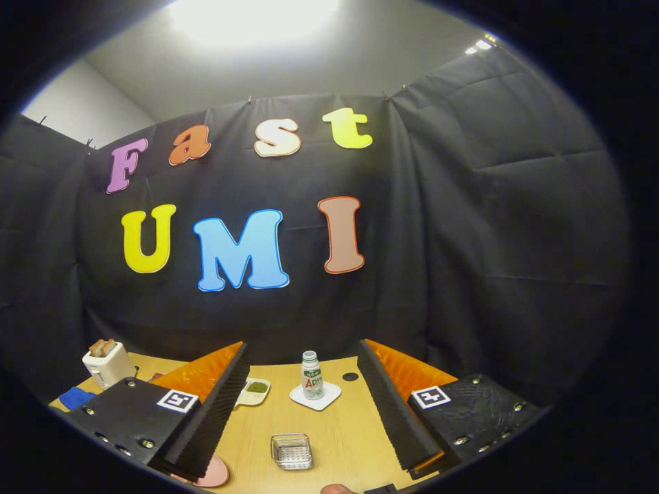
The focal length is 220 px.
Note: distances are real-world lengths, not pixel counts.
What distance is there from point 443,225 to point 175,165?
3.491ft

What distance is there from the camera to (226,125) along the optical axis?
2.419 feet

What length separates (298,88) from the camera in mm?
1194

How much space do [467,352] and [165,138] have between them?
61.18 inches

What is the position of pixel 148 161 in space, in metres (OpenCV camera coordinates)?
(-0.756, -0.442, 0.664)

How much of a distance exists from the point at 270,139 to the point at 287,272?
0.590 m

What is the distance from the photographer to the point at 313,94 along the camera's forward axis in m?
0.820

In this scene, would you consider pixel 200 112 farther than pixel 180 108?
No

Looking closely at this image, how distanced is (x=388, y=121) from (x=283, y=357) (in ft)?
4.037

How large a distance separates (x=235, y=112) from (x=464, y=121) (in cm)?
91.1

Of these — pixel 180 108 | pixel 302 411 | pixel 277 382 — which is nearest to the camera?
pixel 302 411

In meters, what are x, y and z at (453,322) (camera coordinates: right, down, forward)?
(0.458, 0.301, 0.684)

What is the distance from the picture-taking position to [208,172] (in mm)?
713

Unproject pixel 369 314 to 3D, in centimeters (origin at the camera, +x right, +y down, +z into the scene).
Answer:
(15.7, 29.0, 80.9)

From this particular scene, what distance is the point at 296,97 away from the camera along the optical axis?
2.639 feet

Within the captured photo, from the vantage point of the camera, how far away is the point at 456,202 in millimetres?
675

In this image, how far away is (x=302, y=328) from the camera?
0.752 m

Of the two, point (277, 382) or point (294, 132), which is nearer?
point (277, 382)

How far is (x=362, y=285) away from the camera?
0.805 metres

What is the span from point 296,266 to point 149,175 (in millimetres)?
755

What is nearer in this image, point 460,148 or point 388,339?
point 460,148

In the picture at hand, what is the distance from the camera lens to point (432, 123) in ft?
2.303

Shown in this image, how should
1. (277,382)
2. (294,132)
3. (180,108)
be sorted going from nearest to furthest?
1. (277,382)
2. (294,132)
3. (180,108)
